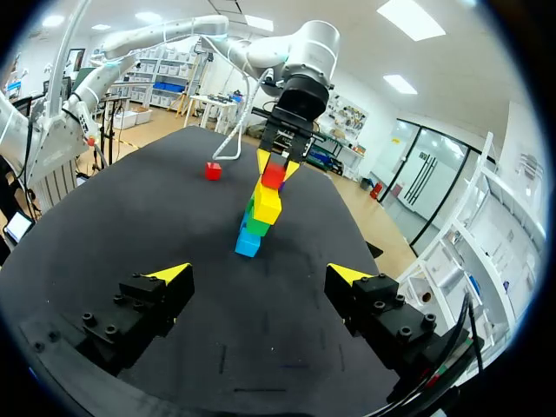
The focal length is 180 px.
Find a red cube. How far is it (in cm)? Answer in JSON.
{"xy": [274, 173], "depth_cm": 27.8}
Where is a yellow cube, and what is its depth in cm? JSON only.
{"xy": [267, 210], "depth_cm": 25.0}
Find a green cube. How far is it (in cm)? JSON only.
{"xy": [257, 228], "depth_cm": 26.8}
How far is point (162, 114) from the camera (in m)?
3.250
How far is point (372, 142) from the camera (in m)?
4.138
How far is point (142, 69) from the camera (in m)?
3.028
